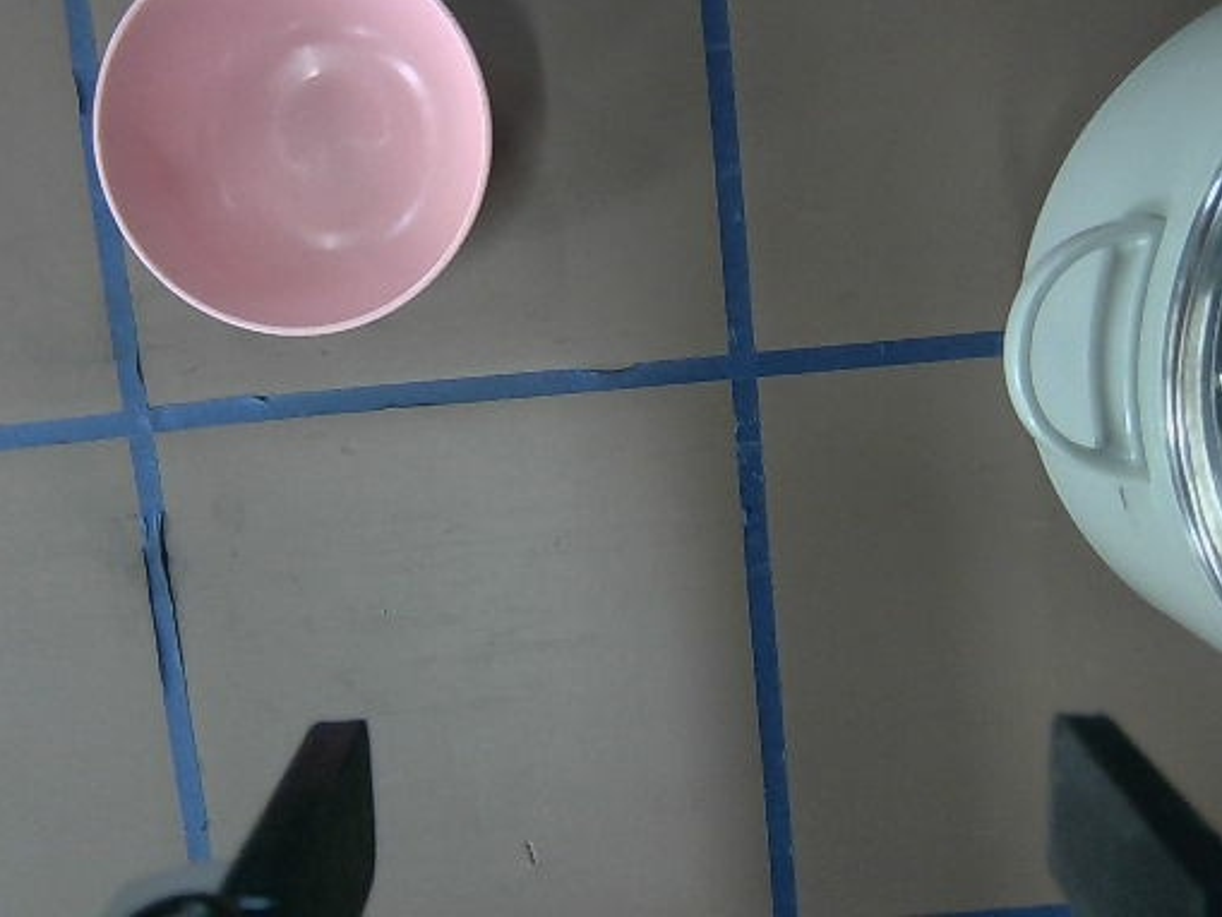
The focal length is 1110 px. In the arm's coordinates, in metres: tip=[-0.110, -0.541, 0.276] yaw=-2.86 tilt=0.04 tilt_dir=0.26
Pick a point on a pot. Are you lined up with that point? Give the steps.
Pot: at (1100, 318)
Going straight down, the gripper lands at: (678, 418)
Gap right in the picture ≈ 0.123 m
Gap up in the picture ≈ 0.046 m
Picture right, in the arm's axes = (cos(yaw), sin(yaw)) = (cos(-2.86), sin(-2.86)) = (-0.961, -0.278)
Picture up, in the arm's axes = (-sin(yaw), cos(yaw)) = (0.278, -0.961)
Move = gap right × picture right + gap up × picture up = 0.123 × (-0.961, -0.278) + 0.046 × (0.278, -0.961) = (-0.105, -0.078) m
Goal = tip + move = (-0.110, -0.541) + (-0.105, -0.078) = (-0.215, -0.619) m
Distance to move = √((-0.105)² + (-0.078)²) = 0.131 m
Lined up (within 0.02 m)? 0.131 ≥ 0.02, so no
